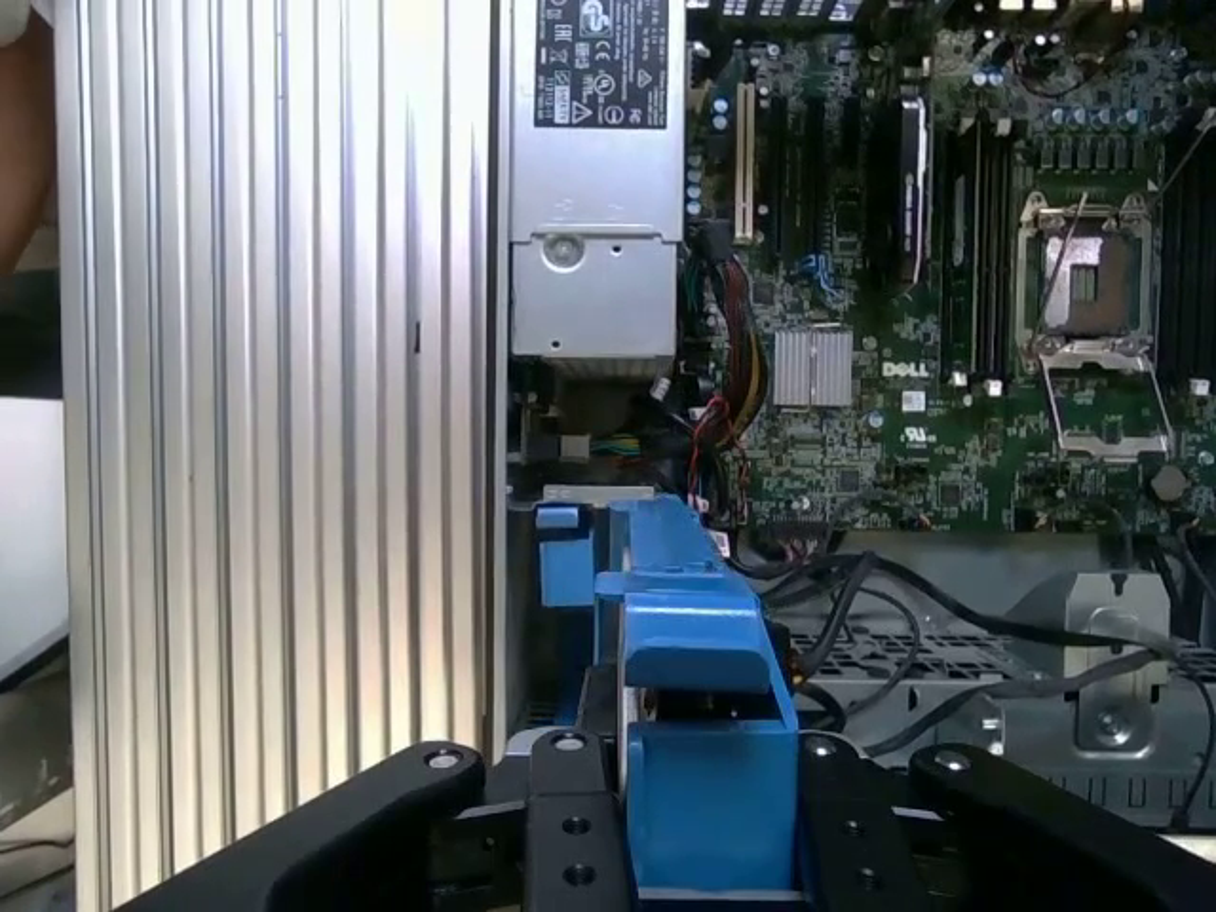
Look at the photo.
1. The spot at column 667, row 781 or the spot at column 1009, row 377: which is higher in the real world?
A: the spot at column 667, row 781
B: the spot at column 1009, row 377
A
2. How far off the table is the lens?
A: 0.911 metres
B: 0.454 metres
B
